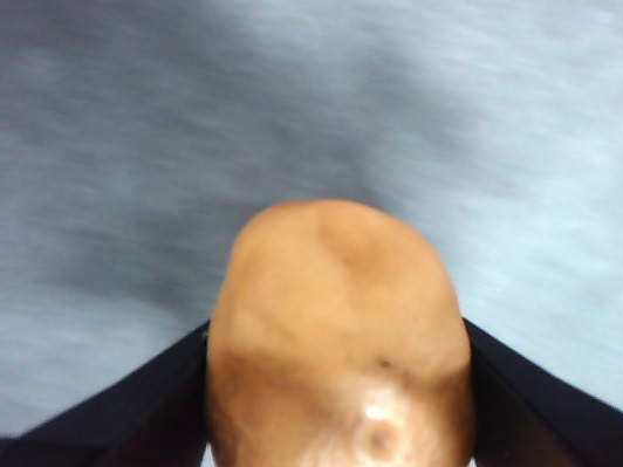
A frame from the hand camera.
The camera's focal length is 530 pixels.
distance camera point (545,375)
97 millimeters

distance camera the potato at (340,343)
88 millimeters

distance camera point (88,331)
146 millimeters

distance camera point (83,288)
143 millimeters

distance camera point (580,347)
161 millimeters

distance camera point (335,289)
93 millimeters

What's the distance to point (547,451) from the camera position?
83 millimeters

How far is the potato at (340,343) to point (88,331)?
87 millimeters

